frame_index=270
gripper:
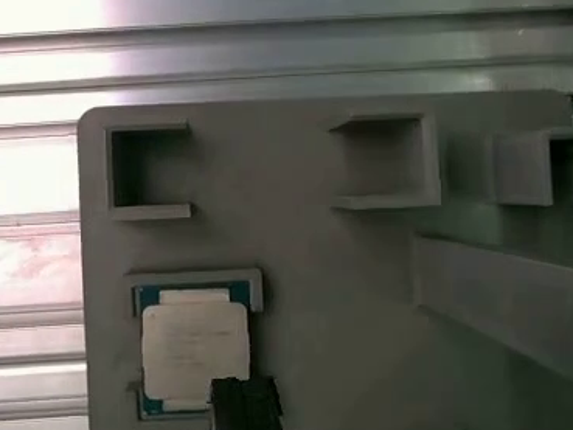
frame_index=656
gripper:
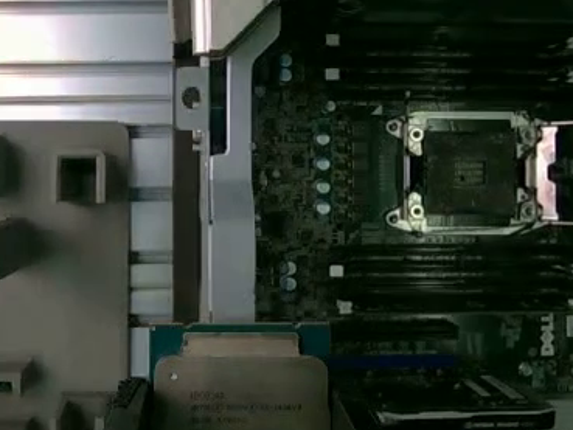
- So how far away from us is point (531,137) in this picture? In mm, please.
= 395
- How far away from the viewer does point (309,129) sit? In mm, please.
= 376
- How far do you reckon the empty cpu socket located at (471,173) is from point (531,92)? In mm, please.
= 63
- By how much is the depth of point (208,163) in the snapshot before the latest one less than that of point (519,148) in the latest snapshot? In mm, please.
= 133
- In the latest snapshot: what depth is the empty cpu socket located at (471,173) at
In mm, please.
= 393
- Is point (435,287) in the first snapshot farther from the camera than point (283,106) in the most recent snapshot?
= No
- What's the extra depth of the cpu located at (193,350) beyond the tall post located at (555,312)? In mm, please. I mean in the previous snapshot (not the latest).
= 83
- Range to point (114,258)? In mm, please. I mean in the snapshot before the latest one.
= 259
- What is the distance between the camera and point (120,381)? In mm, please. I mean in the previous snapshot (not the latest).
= 261
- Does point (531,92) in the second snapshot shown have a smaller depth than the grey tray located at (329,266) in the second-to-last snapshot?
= No
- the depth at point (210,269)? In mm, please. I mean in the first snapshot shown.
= 265
